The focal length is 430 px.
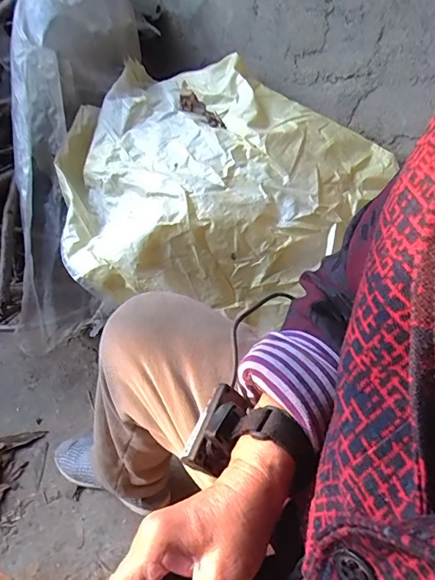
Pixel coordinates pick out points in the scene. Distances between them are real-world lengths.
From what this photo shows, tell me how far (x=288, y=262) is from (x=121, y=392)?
0.975 feet

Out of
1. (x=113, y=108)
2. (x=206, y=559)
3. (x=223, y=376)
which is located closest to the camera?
(x=206, y=559)

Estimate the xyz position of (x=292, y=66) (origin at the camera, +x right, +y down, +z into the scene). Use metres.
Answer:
(0.132, -0.394, 0.753)

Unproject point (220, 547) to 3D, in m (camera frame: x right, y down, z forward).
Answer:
(0.001, 0.150, 0.249)

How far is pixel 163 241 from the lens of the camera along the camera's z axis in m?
0.60

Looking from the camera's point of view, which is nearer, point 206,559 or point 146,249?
point 206,559

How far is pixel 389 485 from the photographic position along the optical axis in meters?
0.18

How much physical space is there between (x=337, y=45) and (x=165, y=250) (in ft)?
1.45

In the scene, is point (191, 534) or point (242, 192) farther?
point (242, 192)

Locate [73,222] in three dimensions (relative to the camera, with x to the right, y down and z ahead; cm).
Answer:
(-22.9, -10.8, 68.1)

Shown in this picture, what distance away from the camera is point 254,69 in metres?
0.78

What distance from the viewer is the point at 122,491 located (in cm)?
69.3

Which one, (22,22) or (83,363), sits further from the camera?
(83,363)

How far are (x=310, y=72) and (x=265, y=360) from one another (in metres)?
0.61

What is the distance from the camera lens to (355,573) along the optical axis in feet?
0.59

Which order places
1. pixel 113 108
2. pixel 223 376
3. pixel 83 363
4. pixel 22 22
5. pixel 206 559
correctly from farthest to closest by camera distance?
1. pixel 83 363
2. pixel 113 108
3. pixel 22 22
4. pixel 223 376
5. pixel 206 559

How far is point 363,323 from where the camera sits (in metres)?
0.20

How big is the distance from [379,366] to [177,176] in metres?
0.49

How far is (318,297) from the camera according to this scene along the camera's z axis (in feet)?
1.17

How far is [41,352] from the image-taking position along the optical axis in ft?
2.66

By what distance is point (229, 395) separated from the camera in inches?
14.32

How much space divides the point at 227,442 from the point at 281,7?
709 mm

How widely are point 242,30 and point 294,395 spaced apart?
26.92 inches
